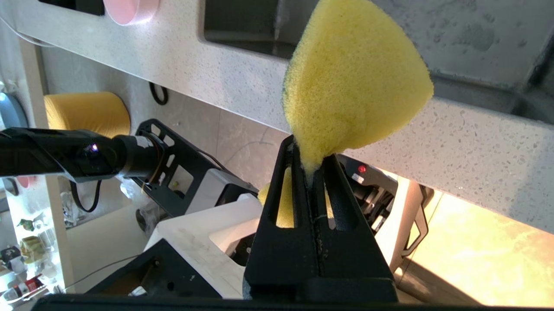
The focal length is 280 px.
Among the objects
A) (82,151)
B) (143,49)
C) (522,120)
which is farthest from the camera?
(143,49)

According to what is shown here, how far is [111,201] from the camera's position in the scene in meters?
2.649

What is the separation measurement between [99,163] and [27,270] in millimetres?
1418

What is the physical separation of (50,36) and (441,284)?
1.672 metres

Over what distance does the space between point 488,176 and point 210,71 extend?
1.367 feet

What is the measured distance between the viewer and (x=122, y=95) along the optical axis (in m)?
2.206

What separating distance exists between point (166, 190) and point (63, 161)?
20.0cm

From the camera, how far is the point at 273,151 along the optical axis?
1.536 metres

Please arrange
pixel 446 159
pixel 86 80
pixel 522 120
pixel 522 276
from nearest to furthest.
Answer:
pixel 522 120, pixel 446 159, pixel 522 276, pixel 86 80

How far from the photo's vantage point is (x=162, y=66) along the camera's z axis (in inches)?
21.03

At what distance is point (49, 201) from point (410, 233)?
1.458 metres

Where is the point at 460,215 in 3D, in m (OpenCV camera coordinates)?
(0.738, 0.235, 1.124)

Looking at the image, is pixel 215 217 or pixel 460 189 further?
pixel 215 217

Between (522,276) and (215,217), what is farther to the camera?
(522,276)

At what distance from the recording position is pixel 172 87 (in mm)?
538

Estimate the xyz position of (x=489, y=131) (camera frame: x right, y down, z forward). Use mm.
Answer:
(217, -27, 285)

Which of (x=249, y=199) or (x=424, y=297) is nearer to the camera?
(x=249, y=199)

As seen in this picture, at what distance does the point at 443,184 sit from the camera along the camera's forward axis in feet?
1.053

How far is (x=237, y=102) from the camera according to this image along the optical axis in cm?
45.6

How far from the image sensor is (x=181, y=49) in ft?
1.625

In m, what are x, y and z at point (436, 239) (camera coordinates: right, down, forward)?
(0.676, 0.355, 1.192)

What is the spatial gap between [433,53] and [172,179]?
0.551 m

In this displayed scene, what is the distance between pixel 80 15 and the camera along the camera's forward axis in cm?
65.1
